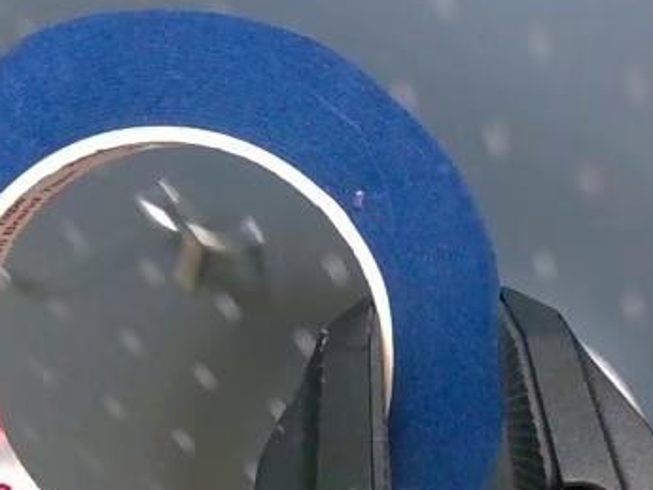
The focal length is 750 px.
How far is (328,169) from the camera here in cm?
12.1

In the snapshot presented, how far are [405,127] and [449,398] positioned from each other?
0.153 ft

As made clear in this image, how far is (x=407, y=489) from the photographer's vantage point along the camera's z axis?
4.97 inches

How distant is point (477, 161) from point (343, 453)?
153mm

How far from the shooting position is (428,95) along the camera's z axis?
0.741ft

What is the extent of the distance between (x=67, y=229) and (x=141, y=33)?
14.8cm

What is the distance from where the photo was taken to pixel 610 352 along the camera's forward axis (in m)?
0.24

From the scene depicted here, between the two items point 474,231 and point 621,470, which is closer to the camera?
point 621,470

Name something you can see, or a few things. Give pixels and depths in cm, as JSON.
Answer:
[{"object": "hook", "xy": [190, 241], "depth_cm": 25.7}]

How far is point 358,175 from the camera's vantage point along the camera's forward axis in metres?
0.12

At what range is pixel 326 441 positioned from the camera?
9.5 cm

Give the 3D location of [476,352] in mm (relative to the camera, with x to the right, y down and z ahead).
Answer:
(26, 19, 125)

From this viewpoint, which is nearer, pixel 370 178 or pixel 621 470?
pixel 621 470

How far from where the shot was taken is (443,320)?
0.12 meters

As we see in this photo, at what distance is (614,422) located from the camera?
0.298ft

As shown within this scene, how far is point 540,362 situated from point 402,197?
36 millimetres

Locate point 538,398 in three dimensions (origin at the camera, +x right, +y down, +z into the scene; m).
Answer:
(0.029, 0.021, 0.097)
